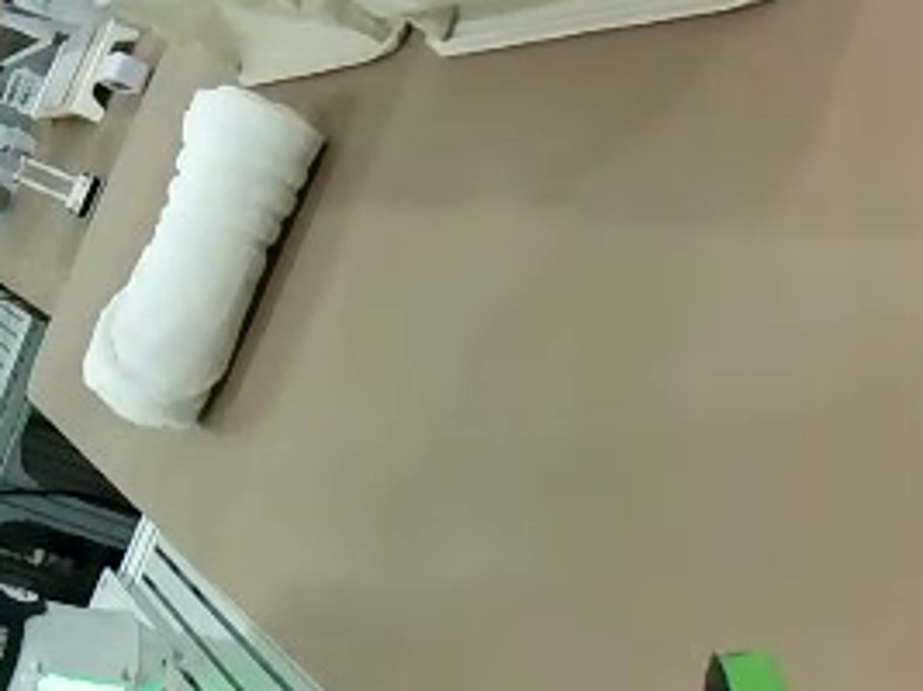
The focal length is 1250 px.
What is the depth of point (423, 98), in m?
0.670
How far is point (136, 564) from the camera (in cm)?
117.5
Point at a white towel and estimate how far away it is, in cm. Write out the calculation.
Location: (167, 333)
Edge pixels: (131, 420), (266, 103)
Size in pixels = √((266 − 131)² + (420 − 103)²) = 345 px
True size ≈ 20.7 cm
Distance from the camera = focal length × true size ÷ size in pixels = 1250 × 20.7 ÷ 345 = 75.0 cm
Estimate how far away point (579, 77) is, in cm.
54.1
